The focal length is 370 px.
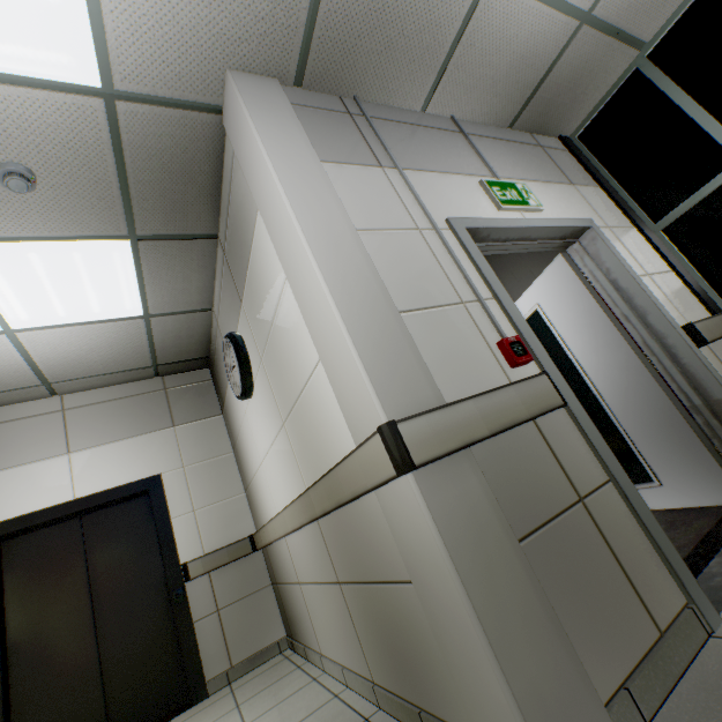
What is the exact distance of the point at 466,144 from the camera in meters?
2.78

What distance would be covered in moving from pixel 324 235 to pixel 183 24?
1.29m

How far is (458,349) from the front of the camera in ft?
5.50

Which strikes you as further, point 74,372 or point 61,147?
point 74,372

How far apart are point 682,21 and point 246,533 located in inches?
237

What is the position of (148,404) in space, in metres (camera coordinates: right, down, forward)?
(-2.52, 0.52, 4.38)

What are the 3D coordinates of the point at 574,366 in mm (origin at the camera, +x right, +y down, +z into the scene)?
(1889, 53, 3264)

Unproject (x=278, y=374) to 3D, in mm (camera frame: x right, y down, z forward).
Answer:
(-522, 89, 2354)

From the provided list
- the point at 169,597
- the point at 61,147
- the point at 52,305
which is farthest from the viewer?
the point at 169,597

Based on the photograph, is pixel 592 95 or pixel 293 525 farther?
pixel 592 95

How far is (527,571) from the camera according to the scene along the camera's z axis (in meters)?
1.24

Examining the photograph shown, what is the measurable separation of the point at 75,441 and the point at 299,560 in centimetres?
290

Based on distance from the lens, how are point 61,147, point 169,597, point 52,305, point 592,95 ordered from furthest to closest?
point 169,597 → point 592,95 → point 52,305 → point 61,147

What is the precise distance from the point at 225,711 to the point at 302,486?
2.03 meters

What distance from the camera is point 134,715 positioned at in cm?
321

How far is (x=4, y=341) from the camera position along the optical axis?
310 cm

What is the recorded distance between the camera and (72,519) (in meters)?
3.70

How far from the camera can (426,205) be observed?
7.13 ft

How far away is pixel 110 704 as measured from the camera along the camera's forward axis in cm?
319

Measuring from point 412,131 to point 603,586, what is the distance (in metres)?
2.76

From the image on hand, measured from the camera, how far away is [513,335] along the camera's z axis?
1.87 m

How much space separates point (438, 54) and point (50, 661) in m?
5.66

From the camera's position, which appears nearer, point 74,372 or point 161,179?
point 161,179
